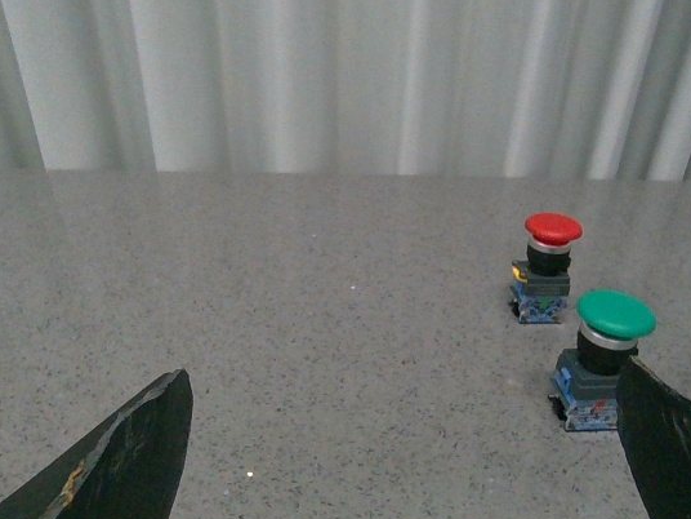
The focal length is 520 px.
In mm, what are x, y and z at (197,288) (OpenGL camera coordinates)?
(-123, -24, -430)

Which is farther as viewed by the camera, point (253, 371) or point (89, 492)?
point (253, 371)

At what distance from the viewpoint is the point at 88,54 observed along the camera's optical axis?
0.66 meters

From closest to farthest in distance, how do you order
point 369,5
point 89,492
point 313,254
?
point 89,492 < point 313,254 < point 369,5

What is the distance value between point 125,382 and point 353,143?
0.46 metres

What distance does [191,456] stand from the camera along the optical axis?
0.28m

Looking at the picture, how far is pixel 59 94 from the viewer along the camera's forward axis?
0.67 m

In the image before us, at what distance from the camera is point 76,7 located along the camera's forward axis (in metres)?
0.64

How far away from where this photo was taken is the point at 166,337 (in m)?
0.37

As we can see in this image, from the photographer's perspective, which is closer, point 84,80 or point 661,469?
point 661,469

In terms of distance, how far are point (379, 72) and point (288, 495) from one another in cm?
53.5

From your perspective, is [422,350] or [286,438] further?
[422,350]

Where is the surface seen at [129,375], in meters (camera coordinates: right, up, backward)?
(-0.141, -0.075, -0.334)

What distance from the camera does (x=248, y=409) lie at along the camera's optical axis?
30.7 cm

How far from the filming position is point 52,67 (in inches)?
25.61

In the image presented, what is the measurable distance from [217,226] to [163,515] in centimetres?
47.2

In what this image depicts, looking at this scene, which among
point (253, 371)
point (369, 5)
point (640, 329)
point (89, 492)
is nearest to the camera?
point (89, 492)

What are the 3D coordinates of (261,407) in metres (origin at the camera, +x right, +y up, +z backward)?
(-0.051, -0.089, -0.309)

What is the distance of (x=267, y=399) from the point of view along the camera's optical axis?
0.32 m

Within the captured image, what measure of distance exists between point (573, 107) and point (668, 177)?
0.16m

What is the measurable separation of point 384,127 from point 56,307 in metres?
0.45

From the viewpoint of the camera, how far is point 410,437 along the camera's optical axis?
0.951ft

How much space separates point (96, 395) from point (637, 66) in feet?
2.17
